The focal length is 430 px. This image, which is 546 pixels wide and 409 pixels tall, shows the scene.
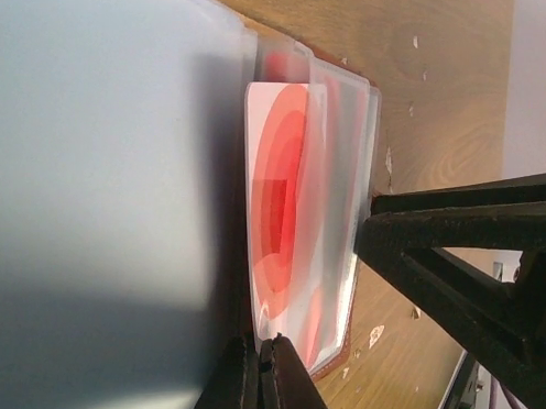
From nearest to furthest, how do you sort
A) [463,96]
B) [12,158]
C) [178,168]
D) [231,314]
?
[12,158] → [178,168] → [231,314] → [463,96]

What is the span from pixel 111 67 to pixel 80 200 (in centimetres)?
2.2

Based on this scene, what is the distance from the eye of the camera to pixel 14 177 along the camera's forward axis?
0.06 meters

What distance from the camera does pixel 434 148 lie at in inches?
9.93

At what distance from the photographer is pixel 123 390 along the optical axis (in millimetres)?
79

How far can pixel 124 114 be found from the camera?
71 millimetres

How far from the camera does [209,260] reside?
9.4 centimetres

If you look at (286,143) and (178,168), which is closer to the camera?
(178,168)

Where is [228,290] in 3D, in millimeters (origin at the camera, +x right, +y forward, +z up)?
(-10, 100, -20)

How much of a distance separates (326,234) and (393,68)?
3.71 inches

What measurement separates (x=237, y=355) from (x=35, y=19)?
6.5cm

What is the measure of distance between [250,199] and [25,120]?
1.78 inches

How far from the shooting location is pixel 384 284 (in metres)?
0.20

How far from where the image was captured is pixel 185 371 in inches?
3.62

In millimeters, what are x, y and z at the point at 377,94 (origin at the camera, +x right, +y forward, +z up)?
(40, 167, 42)

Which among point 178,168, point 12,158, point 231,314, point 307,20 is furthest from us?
point 307,20

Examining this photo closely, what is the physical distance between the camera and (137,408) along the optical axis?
82mm

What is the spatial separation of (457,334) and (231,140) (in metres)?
0.10

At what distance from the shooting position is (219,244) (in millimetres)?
96

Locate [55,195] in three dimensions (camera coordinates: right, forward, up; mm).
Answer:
(-33, 64, 1)

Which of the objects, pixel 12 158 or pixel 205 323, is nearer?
pixel 12 158

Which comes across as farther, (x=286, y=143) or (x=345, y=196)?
(x=345, y=196)
